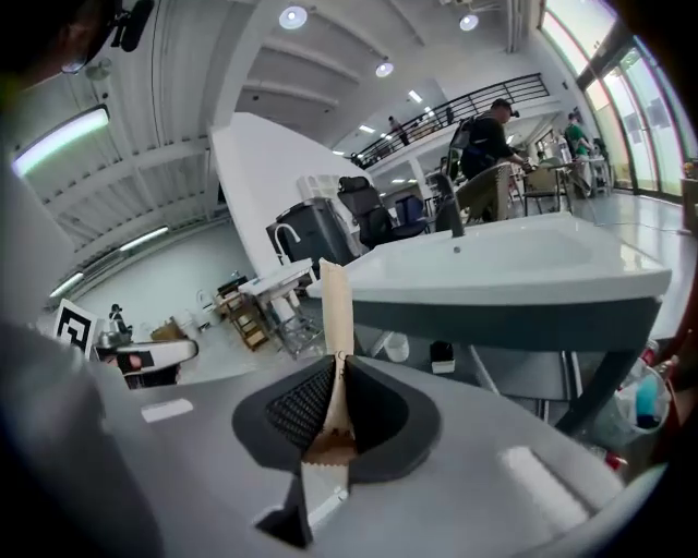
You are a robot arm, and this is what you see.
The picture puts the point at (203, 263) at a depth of 3.67 m.
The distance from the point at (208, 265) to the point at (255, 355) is 3.59 m.
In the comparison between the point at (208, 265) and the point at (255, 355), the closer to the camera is the point at (255, 355).
